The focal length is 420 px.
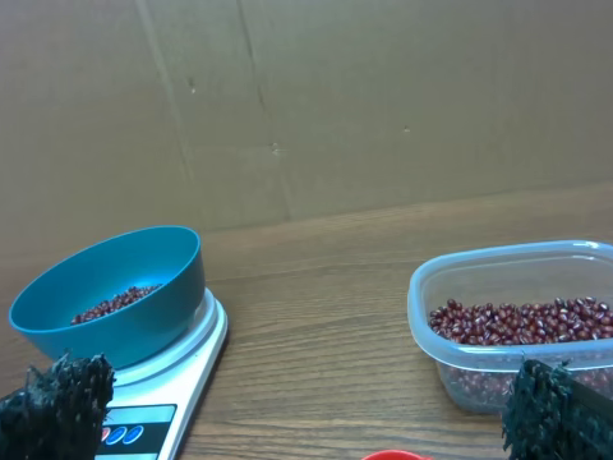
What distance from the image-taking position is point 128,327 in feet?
1.05

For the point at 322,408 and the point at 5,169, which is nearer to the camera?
the point at 322,408

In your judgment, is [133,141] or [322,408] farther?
[133,141]

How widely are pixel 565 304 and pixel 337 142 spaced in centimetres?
36.8

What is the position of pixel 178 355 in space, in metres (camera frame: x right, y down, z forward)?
(-0.111, 0.109, 0.360)

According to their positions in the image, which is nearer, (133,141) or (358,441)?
(358,441)

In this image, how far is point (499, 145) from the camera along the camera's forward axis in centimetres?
55.9

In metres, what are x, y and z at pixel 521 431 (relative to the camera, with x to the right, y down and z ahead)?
(0.048, 0.045, 0.090)

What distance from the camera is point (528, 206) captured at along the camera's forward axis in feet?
1.76

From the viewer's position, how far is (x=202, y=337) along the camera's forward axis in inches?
14.98

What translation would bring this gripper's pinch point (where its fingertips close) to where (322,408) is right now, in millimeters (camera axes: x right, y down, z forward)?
(11, 103, 225)

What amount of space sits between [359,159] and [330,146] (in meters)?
0.05

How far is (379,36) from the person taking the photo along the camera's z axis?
526 mm

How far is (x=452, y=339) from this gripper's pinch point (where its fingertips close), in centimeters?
24.6

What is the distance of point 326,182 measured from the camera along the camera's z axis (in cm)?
62.4

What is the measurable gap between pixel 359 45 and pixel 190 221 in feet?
1.24

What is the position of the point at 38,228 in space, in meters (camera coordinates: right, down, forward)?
(-0.481, -0.004, 0.748)

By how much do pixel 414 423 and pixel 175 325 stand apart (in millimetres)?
206

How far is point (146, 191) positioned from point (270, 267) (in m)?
0.28

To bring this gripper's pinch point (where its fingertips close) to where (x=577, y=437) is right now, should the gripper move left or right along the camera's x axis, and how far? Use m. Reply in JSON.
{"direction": "right", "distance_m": 0.047}

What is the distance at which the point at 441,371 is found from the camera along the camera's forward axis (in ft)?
0.91

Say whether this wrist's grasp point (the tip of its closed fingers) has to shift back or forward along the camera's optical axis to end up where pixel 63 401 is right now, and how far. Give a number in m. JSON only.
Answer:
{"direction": "back", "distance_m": 0.017}

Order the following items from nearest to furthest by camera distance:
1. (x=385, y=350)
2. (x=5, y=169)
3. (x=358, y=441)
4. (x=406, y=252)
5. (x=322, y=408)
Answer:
(x=358, y=441)
(x=322, y=408)
(x=385, y=350)
(x=406, y=252)
(x=5, y=169)

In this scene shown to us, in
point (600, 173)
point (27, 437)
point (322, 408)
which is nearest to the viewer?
point (27, 437)

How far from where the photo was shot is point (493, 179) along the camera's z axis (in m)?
0.58

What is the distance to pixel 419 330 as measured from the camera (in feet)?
0.89

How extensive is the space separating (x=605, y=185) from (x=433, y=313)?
0.39 metres
